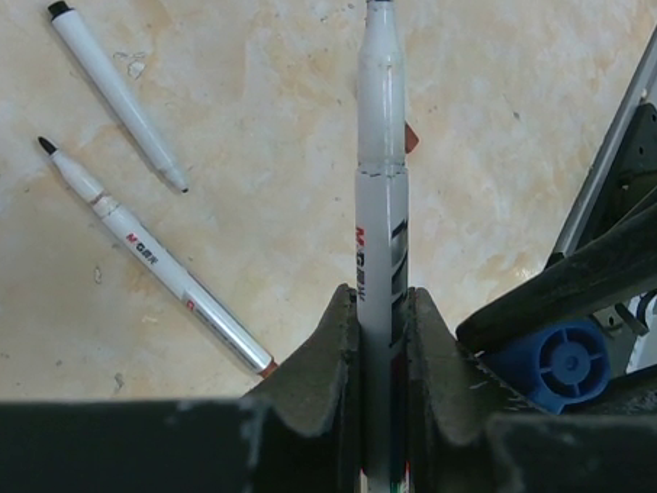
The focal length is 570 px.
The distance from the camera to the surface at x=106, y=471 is 34 millimetres.
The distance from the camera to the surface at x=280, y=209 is 274 millimetres.
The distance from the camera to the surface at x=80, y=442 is 35 millimetres.
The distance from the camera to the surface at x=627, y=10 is 458 millimetres.
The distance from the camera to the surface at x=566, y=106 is 404 millimetres.
